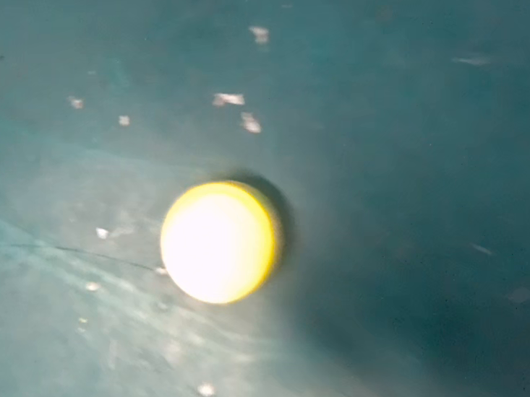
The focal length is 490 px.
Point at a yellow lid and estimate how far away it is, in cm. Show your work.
Location: (219, 243)
Endpoints: (188, 188), (251, 293)
Span in the image = sqrt((251 - 188)^2 + (293 - 188)^2) = 122 px
Physical span: about 3.4 cm
Depth = focal length * physical span / span in the image = 490 * 3.4 / 122 = 13.7 cm
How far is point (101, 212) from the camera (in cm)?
15.7
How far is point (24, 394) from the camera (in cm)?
15.7
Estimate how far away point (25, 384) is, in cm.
15.7
